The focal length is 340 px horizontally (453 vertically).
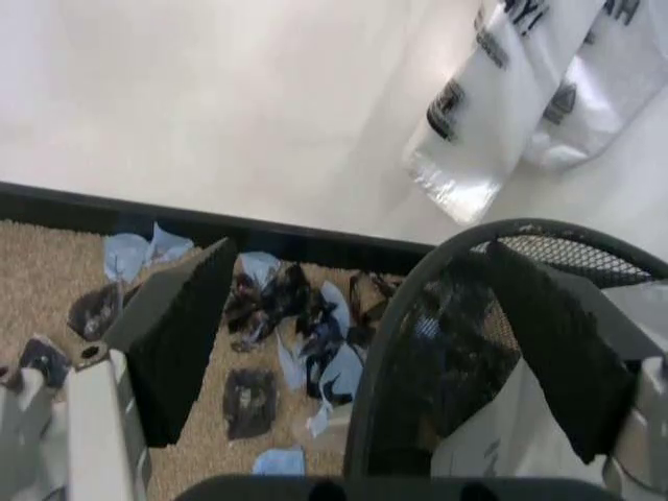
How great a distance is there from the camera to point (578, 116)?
317 millimetres

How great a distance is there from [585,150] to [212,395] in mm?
432

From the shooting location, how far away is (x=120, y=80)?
33.3cm

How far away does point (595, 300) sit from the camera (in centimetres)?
8.9

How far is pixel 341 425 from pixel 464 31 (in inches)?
12.39

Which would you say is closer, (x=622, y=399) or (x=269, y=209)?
(x=622, y=399)

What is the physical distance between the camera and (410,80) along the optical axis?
1.041 ft

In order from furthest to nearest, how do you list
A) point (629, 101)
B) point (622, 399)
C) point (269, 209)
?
1. point (269, 209)
2. point (629, 101)
3. point (622, 399)

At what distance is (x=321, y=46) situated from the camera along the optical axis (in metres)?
0.308

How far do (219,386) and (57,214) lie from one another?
0.880 ft

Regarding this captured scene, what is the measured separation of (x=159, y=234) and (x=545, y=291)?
0.444 m

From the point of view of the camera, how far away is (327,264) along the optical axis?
0.476 m

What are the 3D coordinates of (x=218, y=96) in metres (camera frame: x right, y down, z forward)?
(-0.114, -0.116, 0.337)

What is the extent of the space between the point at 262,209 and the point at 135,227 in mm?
167

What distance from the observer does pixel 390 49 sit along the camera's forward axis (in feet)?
0.992

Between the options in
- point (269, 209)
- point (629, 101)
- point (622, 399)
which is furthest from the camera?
point (269, 209)

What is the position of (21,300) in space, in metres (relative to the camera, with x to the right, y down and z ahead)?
(-0.362, 0.042, 0.390)

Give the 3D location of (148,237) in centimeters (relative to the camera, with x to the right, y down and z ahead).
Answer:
(-24.2, -1.4, 44.4)

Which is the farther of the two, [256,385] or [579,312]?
[256,385]

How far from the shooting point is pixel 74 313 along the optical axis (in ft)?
1.291

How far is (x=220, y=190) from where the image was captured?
0.408m
